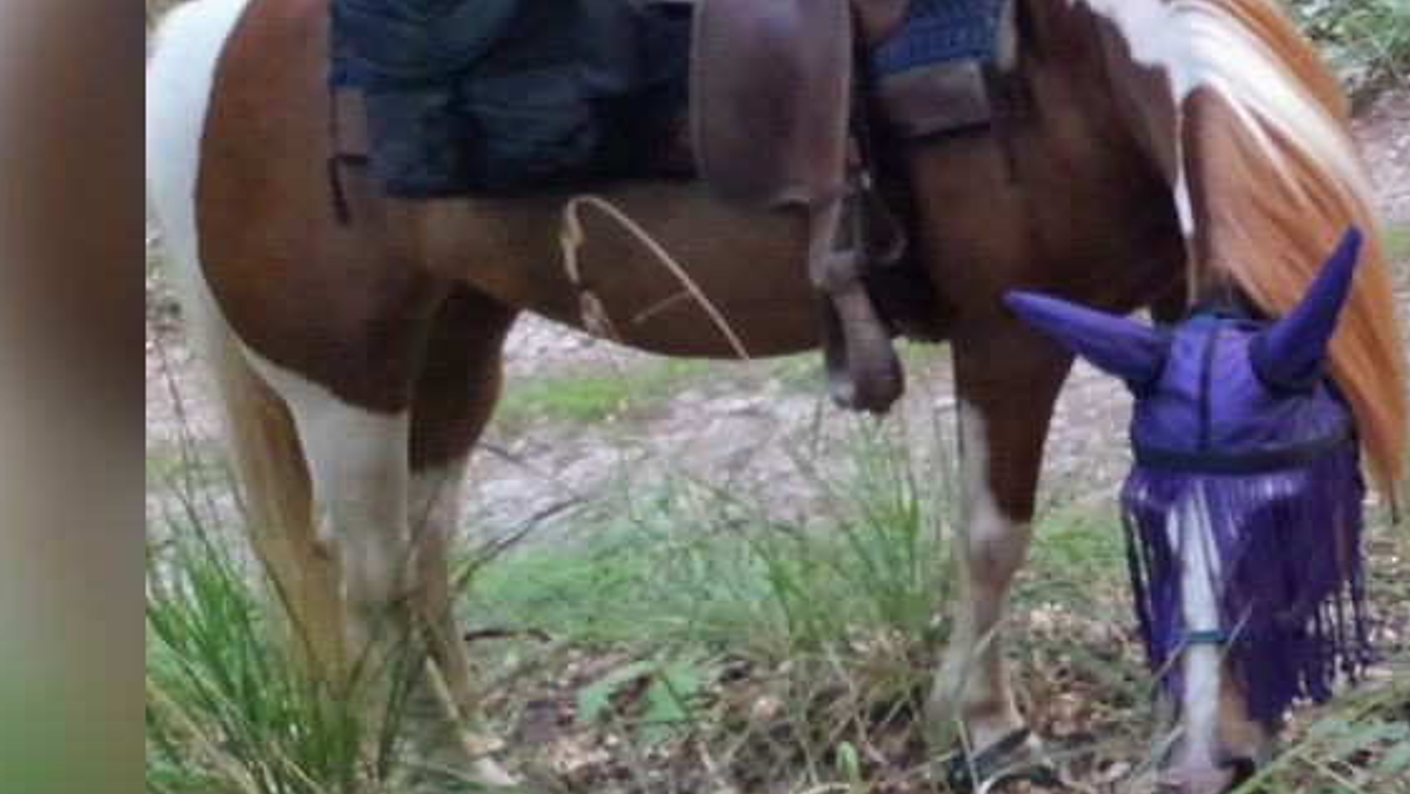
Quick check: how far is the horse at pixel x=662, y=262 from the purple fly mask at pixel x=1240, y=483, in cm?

114

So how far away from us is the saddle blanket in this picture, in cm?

371

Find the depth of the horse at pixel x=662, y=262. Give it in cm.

380

